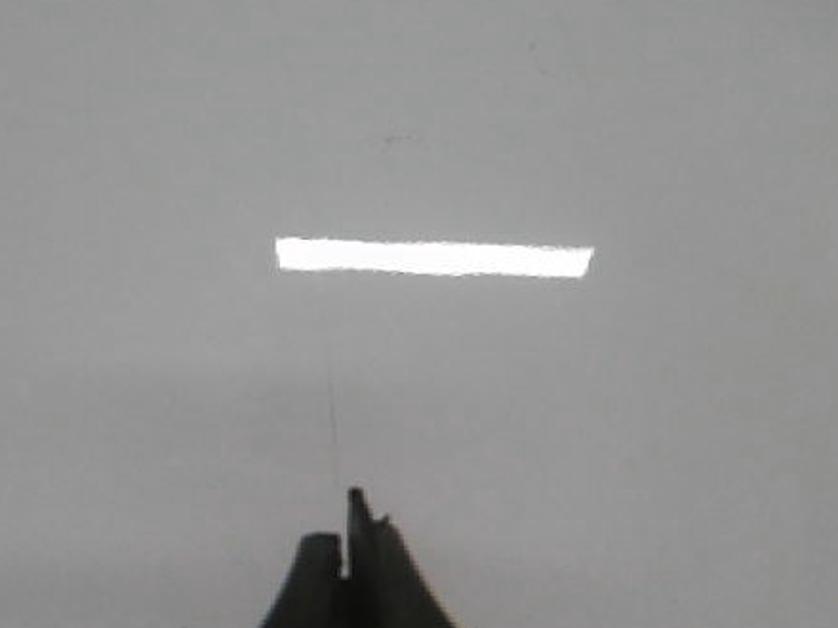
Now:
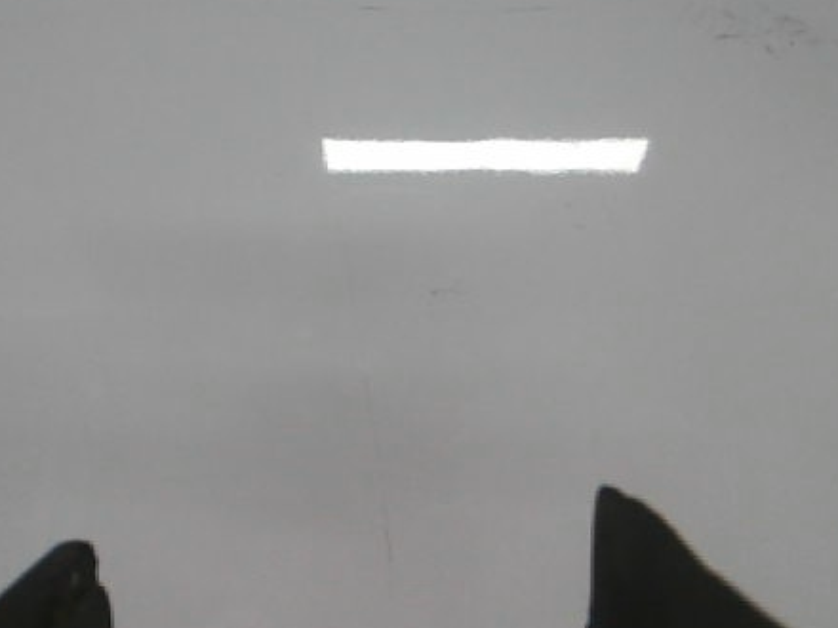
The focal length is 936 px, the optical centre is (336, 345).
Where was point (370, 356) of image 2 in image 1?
[314, 206]
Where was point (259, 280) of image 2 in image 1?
[193, 124]
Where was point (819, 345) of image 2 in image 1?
[801, 194]
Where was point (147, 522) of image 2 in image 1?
[55, 392]
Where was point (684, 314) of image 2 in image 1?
[656, 162]
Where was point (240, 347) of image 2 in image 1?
[170, 198]
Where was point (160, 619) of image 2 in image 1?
[65, 501]
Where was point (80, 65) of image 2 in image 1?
out of view
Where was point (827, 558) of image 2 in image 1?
[820, 422]
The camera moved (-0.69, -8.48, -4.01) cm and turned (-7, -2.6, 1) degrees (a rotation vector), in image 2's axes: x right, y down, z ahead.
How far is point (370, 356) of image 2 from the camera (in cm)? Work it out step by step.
Same point in image 1: (314, 206)
Lens distortion: small
Corrected for the turn = (314, 206) rotated by (7, 2.6, -1) degrees = (353, 86)
Parallax in y = 86 - 356 = -270 px
Pixels from centre = 86 - 345 = -259 px
Depth = (focal length * move down - pixels from centre * move ahead) / parallax = (936 * (-8.48) - (-259) * (-4.01)) / (-270) = (-7937.28 - 1038.59) / (-270) = -8975.87 / (-270) = 33.2 cm
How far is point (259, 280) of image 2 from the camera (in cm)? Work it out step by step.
Same point in image 1: (193, 124)
Lens distortion: small
Corrected for the turn = (193, 124) rotated by (7, 2.6, -1) degrees = (227, 3)
Parallax in y = 3 - 280 = -277 px
Pixels from centre = 3 - 345 = -342 px
Depth = (focal length * move down - pixels from centre * move ahead) / parallax = (936 * (-8.48) - (-342) * (-4.01)) / (-277) = (-7937.28 - 1371.42) / (-277) = -9308.7 / (-277) = 33.6 cm
